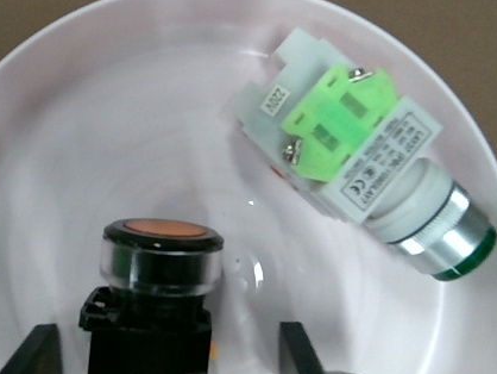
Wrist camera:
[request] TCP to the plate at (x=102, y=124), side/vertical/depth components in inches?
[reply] left 0.8, up 3.0, back 0.3
